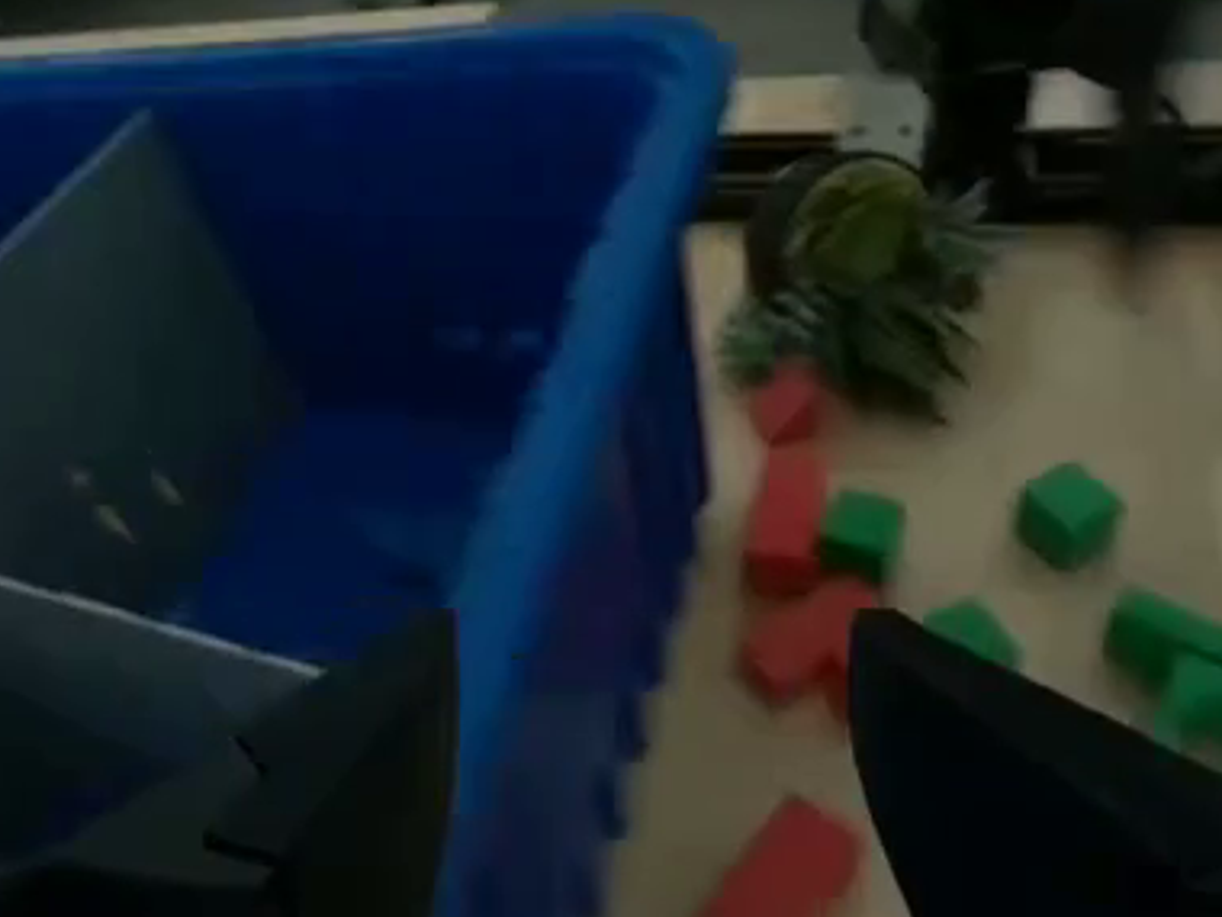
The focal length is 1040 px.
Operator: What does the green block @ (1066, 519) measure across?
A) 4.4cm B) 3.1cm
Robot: A)
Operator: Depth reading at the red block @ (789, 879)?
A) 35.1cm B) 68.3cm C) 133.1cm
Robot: A)
